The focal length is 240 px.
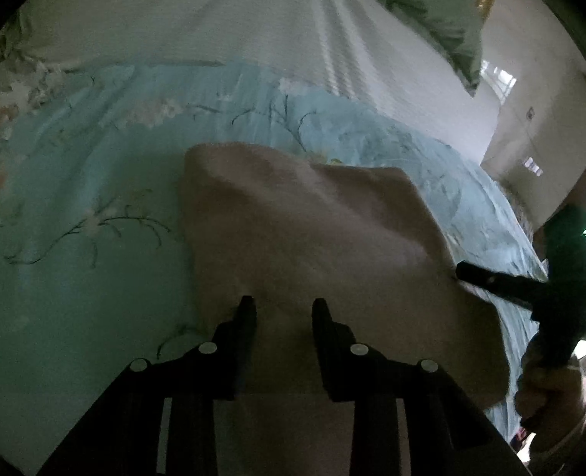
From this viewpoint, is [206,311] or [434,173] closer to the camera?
[206,311]

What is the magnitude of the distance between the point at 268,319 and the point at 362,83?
0.52m

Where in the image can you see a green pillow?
(441,20)

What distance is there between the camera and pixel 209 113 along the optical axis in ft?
0.85

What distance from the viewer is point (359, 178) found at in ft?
0.75

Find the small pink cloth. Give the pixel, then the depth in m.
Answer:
(307,234), 0.157 m

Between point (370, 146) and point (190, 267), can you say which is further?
point (370, 146)

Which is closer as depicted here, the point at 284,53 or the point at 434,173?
the point at 284,53

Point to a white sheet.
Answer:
(250, 35)

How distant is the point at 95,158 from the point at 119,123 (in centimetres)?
6.3

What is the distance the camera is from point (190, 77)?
0.954 ft

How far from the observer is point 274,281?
132 millimetres

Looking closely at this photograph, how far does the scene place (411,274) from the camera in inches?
6.74

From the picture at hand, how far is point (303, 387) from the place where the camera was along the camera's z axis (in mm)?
104

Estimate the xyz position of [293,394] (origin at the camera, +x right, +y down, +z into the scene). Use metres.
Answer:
(0.001, 0.079, 0.101)

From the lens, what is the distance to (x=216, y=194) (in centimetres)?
15.9

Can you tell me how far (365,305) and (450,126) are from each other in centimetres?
72.1

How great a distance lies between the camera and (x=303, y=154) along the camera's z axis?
287mm

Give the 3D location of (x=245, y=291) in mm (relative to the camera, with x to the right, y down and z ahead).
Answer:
(-26, 29, 126)

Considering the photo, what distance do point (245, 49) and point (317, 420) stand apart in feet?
1.62
